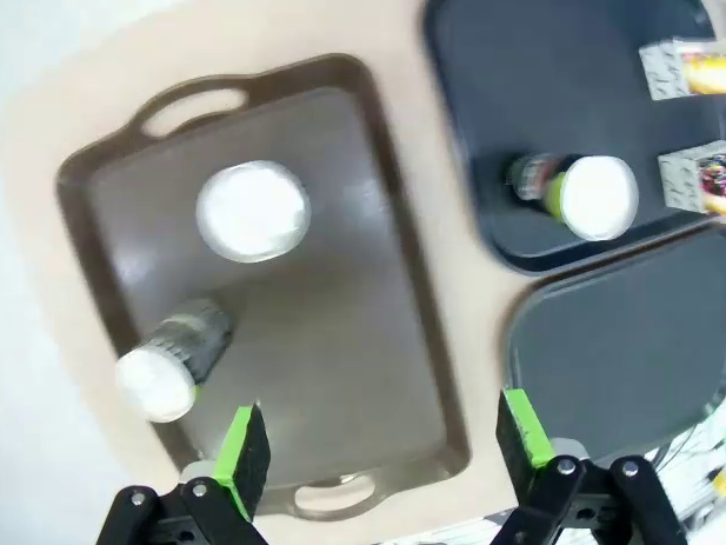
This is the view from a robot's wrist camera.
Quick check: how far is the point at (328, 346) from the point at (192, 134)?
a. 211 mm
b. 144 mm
a. 211 mm
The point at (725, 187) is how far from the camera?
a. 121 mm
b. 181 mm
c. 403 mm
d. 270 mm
d. 270 mm
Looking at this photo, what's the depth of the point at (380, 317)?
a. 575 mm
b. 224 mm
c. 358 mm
c. 358 mm
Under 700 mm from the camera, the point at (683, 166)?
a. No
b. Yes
b. Yes
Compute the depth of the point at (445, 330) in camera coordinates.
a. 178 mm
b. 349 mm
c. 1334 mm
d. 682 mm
b. 349 mm
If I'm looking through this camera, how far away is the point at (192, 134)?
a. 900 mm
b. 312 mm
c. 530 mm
b. 312 mm
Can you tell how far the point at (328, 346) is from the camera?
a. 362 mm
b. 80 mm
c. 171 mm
a. 362 mm
